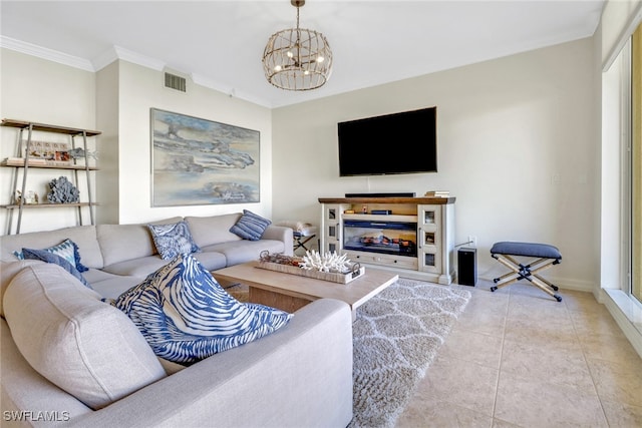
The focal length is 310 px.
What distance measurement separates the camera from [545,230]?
3412mm

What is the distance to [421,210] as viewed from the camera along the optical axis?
370 centimetres

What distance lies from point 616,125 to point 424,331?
2.55 m

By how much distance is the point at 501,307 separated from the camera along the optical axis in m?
2.81

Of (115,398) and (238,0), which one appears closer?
(115,398)

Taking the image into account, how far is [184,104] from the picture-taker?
4.11 metres

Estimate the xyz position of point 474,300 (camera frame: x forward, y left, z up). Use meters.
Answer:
(3.00, -1.49, -0.83)

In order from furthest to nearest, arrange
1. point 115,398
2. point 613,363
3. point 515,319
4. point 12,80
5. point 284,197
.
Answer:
point 284,197 > point 12,80 > point 515,319 > point 613,363 > point 115,398

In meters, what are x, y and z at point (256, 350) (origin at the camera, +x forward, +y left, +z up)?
(0.91, 0.19, -0.40)

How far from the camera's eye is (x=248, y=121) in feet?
16.6

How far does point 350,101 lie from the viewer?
4.66 m

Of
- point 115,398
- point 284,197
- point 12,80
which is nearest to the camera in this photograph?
point 115,398

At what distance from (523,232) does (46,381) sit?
159 inches

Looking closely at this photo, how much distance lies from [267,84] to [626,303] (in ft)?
15.5

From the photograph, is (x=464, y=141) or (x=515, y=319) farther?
(x=464, y=141)

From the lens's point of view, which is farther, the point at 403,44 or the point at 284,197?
the point at 284,197

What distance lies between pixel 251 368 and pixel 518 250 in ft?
10.1

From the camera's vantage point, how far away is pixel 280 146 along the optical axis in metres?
5.44

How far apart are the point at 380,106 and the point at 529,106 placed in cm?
177

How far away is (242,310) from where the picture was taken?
3.21 ft

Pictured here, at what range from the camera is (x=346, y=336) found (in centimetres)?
128

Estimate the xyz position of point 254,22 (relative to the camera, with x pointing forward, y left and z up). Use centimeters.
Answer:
(298, 64, 184)

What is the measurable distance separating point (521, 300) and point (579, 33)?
2.76m
